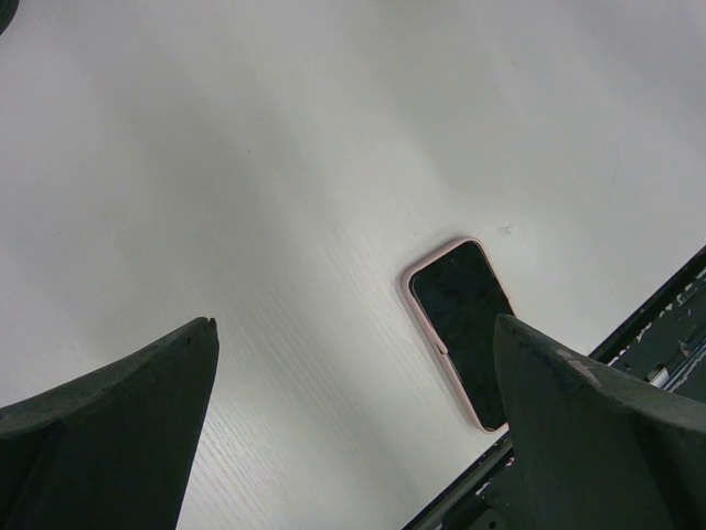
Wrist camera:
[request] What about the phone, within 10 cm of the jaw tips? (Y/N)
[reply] N.
